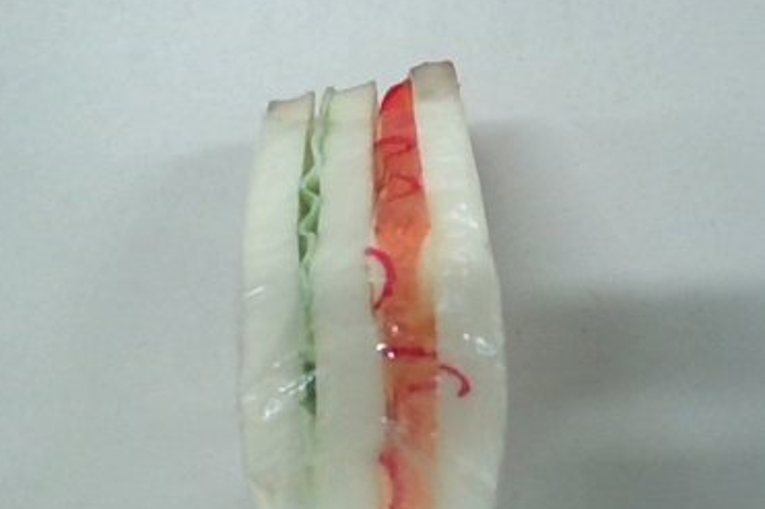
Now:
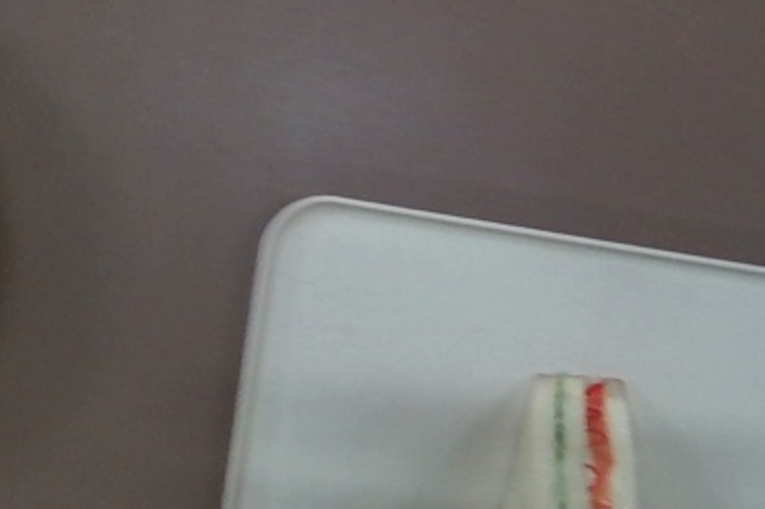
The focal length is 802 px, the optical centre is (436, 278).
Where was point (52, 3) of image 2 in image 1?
out of view
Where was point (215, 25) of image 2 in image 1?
out of view
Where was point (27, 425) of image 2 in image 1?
out of view
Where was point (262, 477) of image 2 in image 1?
out of view
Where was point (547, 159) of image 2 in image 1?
out of view
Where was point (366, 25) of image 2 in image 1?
out of view
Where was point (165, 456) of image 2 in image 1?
out of view
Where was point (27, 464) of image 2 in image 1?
out of view
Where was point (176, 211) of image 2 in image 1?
out of view
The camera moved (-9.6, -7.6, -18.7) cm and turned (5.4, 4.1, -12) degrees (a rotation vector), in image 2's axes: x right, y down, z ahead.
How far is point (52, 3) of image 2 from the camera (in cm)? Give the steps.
Match in image 1: out of view, so can't triangulate
Depth ≈ 41.7 cm
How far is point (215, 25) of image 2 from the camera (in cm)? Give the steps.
Match in image 1: out of view, so can't triangulate
Depth ≈ 42.1 cm
